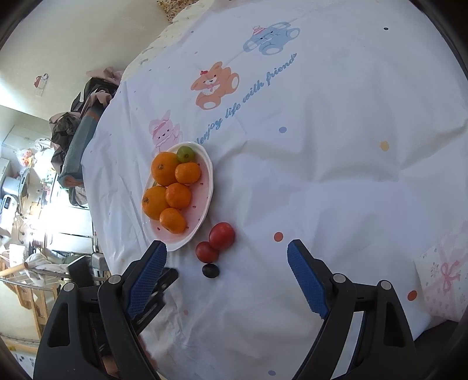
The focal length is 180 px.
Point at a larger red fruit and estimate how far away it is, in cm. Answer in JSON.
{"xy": [221, 234], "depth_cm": 22.3}
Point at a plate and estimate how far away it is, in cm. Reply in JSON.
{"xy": [195, 212], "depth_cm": 29.0}
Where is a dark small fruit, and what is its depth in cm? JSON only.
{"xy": [210, 271], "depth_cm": 23.0}
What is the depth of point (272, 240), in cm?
18.8
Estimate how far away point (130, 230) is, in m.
0.370
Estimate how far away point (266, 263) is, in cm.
18.8
